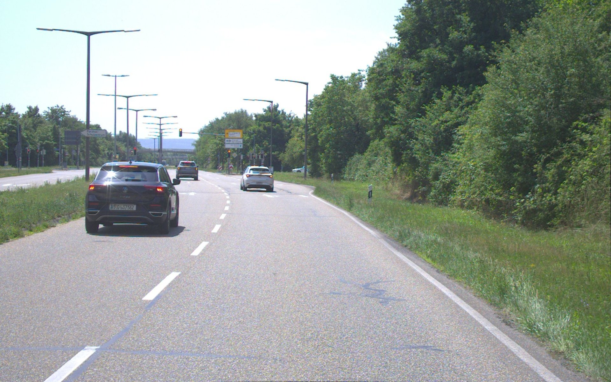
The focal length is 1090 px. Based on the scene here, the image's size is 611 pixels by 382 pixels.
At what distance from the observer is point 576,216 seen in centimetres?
2687

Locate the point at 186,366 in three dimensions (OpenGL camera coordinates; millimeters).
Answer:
(-896, -1366, -8349)

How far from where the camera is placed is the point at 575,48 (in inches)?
1192

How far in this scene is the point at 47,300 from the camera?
39.9ft

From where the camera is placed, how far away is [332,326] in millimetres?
10645

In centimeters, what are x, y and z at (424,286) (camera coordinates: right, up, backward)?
(160, -130, -1438)

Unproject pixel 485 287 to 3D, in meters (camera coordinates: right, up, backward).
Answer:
(2.29, -1.26, -13.70)

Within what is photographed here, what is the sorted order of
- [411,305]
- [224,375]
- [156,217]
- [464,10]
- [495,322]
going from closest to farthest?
[224,375]
[495,322]
[411,305]
[156,217]
[464,10]

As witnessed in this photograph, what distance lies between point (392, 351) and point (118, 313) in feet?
10.8

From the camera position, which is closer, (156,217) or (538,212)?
(156,217)

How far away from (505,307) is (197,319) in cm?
338

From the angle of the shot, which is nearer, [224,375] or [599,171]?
[224,375]

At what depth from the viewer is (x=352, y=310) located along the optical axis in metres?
11.9

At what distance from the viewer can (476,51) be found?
4702 cm

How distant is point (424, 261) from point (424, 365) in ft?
33.3

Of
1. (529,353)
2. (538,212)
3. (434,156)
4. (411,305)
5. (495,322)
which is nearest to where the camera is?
(529,353)

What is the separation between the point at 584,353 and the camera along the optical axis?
889 centimetres

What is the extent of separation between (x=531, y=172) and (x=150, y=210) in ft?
37.6

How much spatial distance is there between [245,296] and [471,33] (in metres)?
37.9

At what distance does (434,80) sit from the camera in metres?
51.1

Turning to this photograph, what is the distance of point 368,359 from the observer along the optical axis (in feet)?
29.4

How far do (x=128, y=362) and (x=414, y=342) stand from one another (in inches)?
107

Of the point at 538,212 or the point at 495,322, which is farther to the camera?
the point at 538,212
